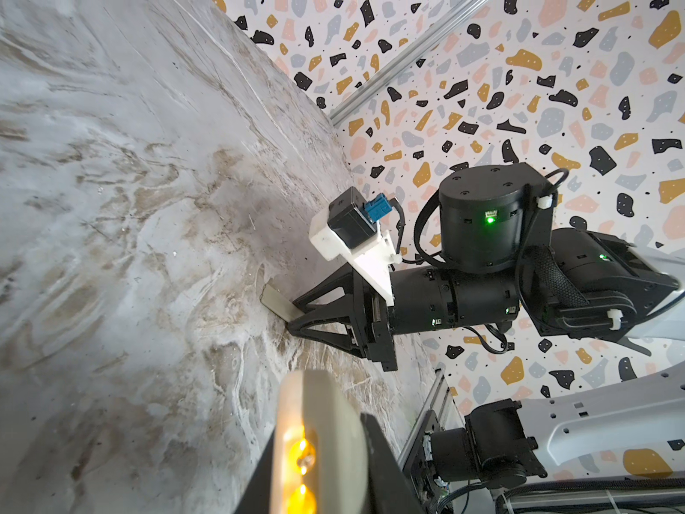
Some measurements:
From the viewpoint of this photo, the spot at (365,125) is 86.4 cm away.
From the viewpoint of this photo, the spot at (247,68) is 48.2 cm away.
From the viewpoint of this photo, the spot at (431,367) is 68.7 cm away.
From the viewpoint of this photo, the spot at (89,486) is 12.2 cm away.
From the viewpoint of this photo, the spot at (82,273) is 15.5 cm away.
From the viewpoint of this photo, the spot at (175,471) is 15.4 cm away.
